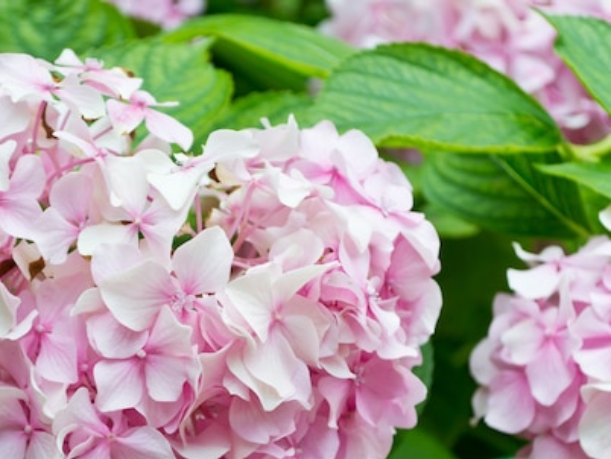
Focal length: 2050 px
> Taking 20 inches as the threshold, is the large green leaf seen at column 433, row 102 beyond it from the camera? (yes/no)
Yes
> Quick one: depth of the magenta-tinged petal seen at column 137, row 294? Reply in plain English.
Approximately 23.2 inches.
> If I'm looking through this camera, how far away is the spot at pixel column 98, row 405? Reply in plain English.
Maybe 23.3 inches.
> Tell me the distance from the viewpoint to the spot at pixel column 544, row 310. Reply in plain English.
Its depth is about 28.2 inches.
> what is distance of the spot at pixel column 116, row 330 to the camera
Reply in plain English.
It's about 23.3 inches away.
> From the large green leaf seen at column 433, row 102, how far is the spot at pixel column 116, row 330? Reply in plain English.
The distance is about 9.0 inches.
> how far apart the magenta-tinged petal seen at column 137, row 294 and the spot at pixel column 417, row 316
Reply in plain English.
I'd say 4.0 inches.
